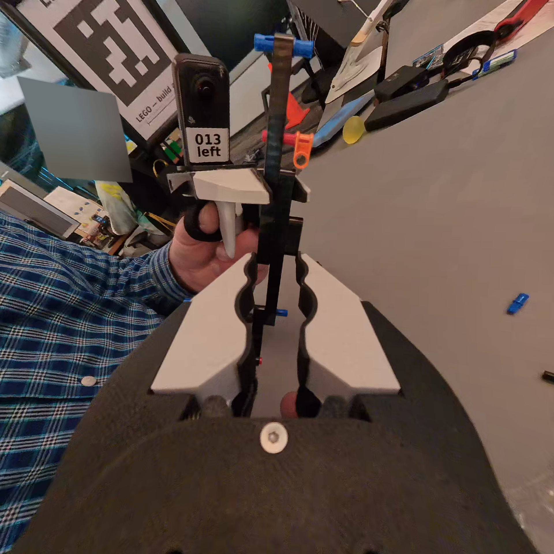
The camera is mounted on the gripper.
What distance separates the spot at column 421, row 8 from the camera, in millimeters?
about 743 millimeters
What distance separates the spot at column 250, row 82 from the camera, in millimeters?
about 4286 millimeters
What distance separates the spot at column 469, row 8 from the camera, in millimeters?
about 536 millimeters
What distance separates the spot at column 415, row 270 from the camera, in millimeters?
about 229 millimeters
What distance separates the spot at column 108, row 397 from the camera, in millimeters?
about 60 millimeters
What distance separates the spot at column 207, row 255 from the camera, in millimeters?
about 234 millimeters
